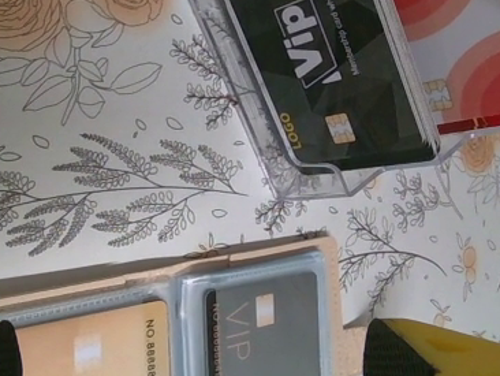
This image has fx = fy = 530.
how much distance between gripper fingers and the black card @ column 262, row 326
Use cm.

10.4

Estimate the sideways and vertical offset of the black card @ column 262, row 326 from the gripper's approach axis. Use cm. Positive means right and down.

(2.7, 6.8)

